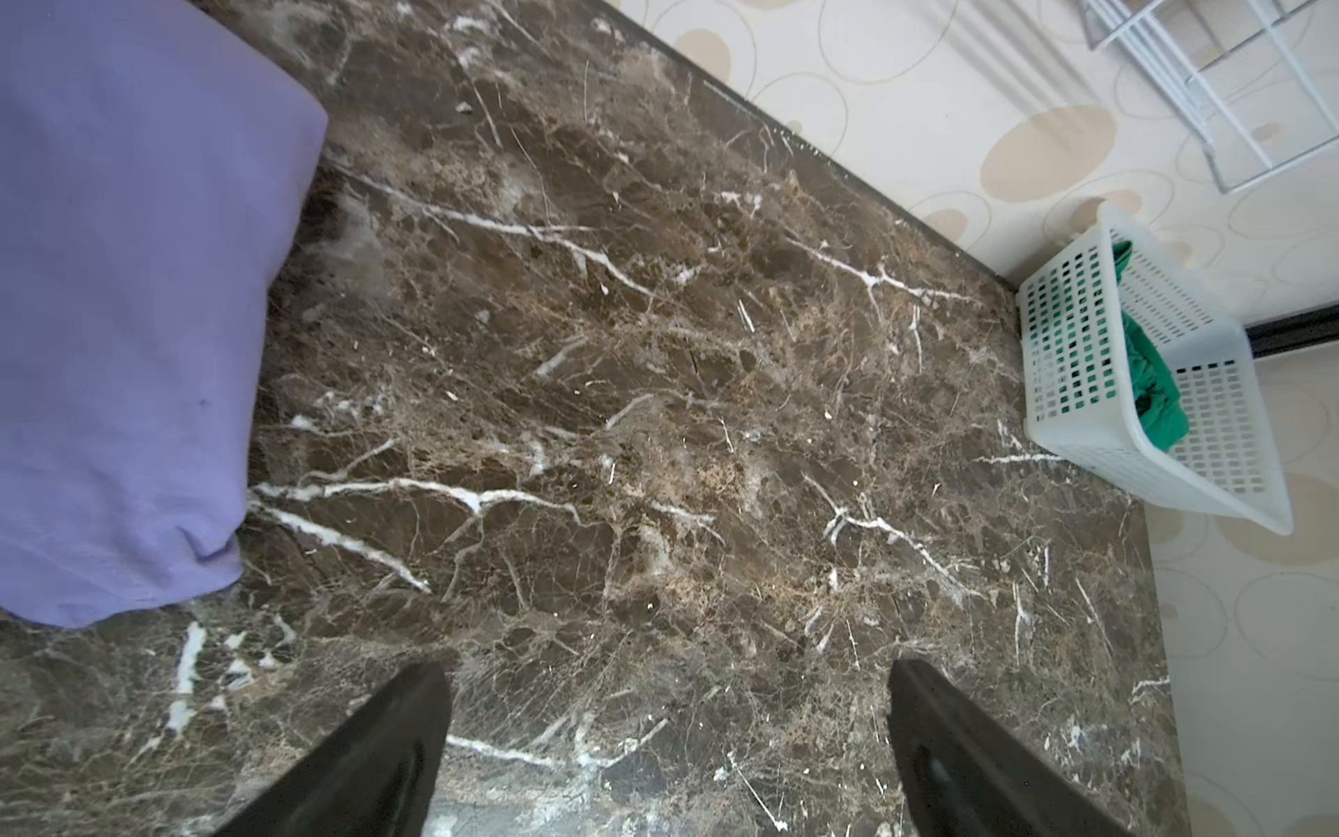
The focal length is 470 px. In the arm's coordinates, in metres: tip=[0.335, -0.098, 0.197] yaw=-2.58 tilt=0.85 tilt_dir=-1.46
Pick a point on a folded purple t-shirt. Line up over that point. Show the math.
Folded purple t-shirt: pixel (130, 326)
Where the gripper would land: (512, 605)
Offset right in the picture ≈ -0.156 m
Offset up in the picture ≈ 0.103 m
Picture right, in the arm's axes = (cos(yaw), sin(yaw)) = (cos(-2.58), sin(-2.58)) = (-0.846, -0.533)
Picture up, in the arm's axes = (-sin(yaw), cos(yaw)) = (0.533, -0.846)
Move = offset right · picture right + offset up · picture up = -0.156 · (-0.846, -0.533) + 0.103 · (0.533, -0.846) = (0.187, -0.004) m
New position = tip + move = (0.335, -0.098) + (0.187, -0.004) = (0.522, -0.102) m
Length of the move = √(0.187² + (-0.004)²) = 0.187 m
Lined up to begin with (within 0.02 m)? 0.187 ≥ 0.02, so no
